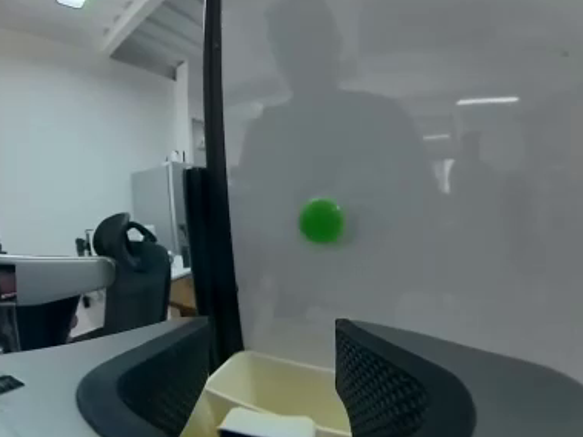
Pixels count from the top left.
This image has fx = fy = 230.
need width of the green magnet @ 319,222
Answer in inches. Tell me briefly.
Somewhere near 1.2 in.
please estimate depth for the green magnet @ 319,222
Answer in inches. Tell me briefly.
It's about 5.9 in away.
